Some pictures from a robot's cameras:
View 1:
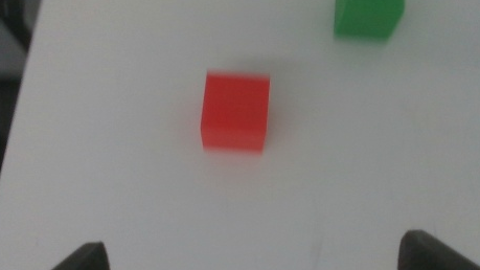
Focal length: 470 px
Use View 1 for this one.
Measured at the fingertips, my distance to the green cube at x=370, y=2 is 32 centimeters.
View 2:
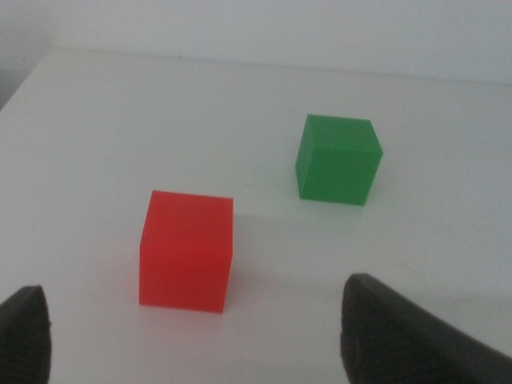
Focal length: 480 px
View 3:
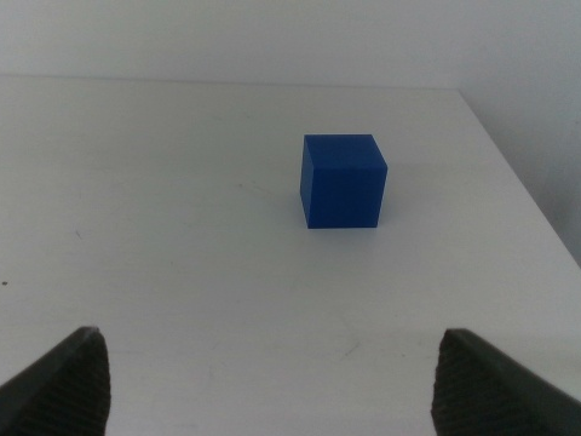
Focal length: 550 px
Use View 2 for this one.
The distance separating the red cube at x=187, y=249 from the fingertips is 14 centimeters.
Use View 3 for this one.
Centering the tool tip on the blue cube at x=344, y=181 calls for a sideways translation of 6 centimeters right.
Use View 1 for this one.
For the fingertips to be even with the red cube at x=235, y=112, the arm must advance 24 centimeters.
